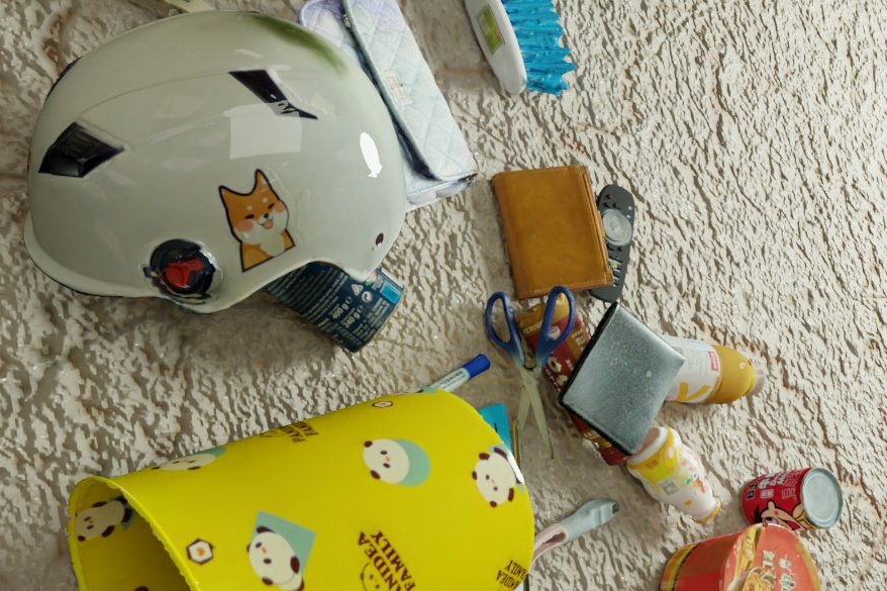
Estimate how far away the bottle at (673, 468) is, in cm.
95.2
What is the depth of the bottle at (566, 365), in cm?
91.3
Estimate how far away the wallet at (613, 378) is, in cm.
88.9
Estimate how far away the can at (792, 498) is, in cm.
101.5
